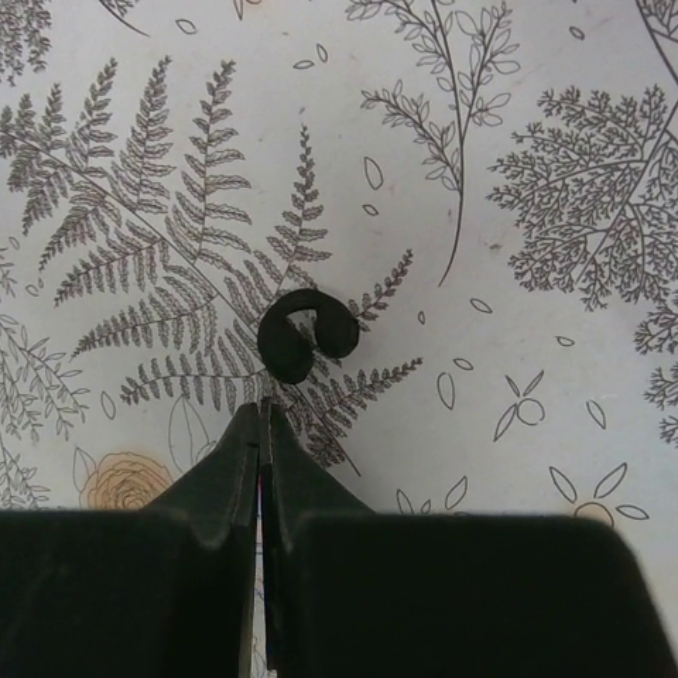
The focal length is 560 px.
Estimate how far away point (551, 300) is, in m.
0.13
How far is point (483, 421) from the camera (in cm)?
14.4
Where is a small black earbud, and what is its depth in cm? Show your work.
Pixel: (286, 352)
Endpoints: (262, 355), (347, 307)
Apparent size = sqrt((347 - 262)^2 + (355 - 307)^2) = 98 px
Real size: about 2.6 cm
Depth = focal length * real size / apparent size = 560 * 2.6 / 98 = 14.9 cm
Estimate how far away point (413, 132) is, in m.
0.14
